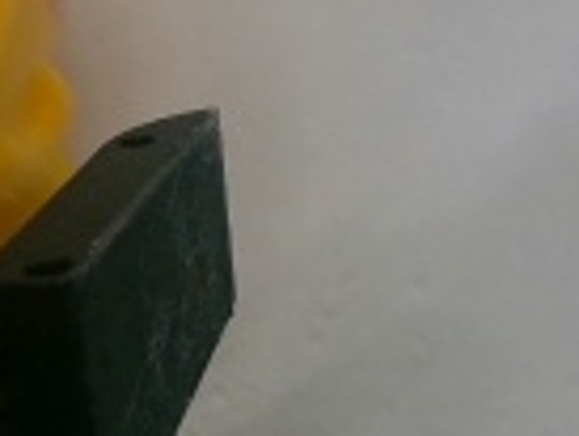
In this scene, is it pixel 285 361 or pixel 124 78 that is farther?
pixel 124 78

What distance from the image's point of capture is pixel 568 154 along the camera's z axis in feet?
0.53

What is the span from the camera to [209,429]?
147 mm

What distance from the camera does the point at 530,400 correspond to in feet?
0.47

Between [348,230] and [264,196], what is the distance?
16 mm

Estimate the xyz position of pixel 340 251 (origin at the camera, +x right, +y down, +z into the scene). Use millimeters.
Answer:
(9, 6, 157)

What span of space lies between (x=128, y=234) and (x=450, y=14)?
0.11 m

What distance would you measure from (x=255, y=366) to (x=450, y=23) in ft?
0.24

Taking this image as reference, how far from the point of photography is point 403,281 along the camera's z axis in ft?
0.50

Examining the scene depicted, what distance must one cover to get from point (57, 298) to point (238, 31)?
10.7 cm

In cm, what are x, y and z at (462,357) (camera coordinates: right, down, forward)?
(2.8, 2.3, 14.8)

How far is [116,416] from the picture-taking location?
8.3 centimetres

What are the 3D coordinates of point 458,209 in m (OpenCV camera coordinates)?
(0.030, -0.001, 0.158)

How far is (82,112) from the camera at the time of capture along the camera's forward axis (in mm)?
170

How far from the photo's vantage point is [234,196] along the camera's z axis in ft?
0.53

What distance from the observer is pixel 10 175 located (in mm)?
117

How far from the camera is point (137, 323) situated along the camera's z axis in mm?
87

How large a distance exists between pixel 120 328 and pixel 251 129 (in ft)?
0.29
